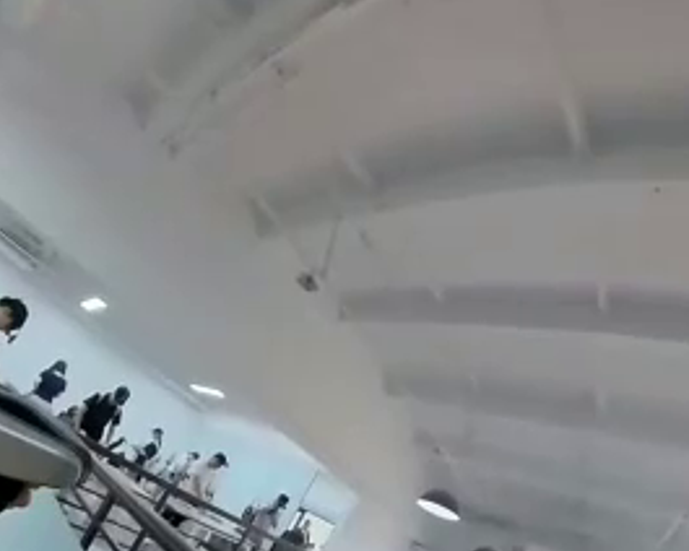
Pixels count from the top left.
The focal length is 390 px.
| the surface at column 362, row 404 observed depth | 559 centimeters |
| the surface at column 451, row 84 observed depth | 252 centimeters |
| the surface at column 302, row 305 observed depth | 485 centimeters |
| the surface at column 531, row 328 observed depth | 368 centimeters |
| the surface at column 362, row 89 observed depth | 278 centimeters |
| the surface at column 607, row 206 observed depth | 262 centimeters |
